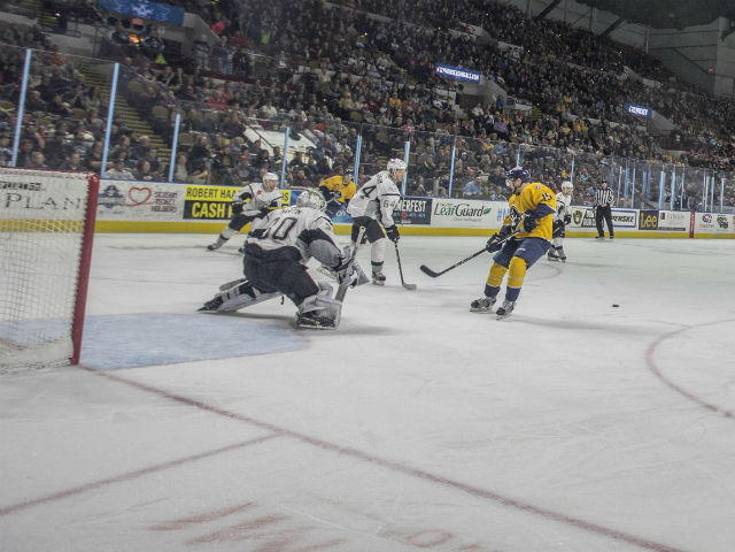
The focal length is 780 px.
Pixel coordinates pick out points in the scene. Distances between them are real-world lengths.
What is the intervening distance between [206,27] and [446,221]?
10428mm

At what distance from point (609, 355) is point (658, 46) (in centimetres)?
3827

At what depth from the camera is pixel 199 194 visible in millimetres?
14039

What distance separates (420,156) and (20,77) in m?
8.43

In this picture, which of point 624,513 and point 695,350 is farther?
point 695,350

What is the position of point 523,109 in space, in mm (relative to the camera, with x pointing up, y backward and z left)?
(6395, -29969, -5997)

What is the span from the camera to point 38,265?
24.8ft

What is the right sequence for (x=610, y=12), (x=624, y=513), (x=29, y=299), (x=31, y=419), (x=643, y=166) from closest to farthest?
(x=624, y=513), (x=31, y=419), (x=29, y=299), (x=643, y=166), (x=610, y=12)

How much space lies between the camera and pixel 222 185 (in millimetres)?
14250

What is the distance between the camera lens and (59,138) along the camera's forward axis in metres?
11.5

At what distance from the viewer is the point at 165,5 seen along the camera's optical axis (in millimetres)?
22516

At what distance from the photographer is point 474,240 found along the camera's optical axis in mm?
17109

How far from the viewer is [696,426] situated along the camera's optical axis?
11.7 ft

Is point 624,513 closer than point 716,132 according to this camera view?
Yes

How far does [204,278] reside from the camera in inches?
324

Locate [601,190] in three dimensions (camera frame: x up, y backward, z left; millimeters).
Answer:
(2066, -18781, -5644)

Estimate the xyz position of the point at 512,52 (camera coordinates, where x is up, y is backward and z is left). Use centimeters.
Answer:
(915, -3186, -595)

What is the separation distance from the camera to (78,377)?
3822mm

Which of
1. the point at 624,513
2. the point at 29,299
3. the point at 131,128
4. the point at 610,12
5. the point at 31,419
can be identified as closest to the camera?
the point at 624,513

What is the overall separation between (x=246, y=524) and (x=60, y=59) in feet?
37.9

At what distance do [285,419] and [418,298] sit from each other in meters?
4.43

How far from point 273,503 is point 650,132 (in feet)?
120

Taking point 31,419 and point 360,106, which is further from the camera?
point 360,106
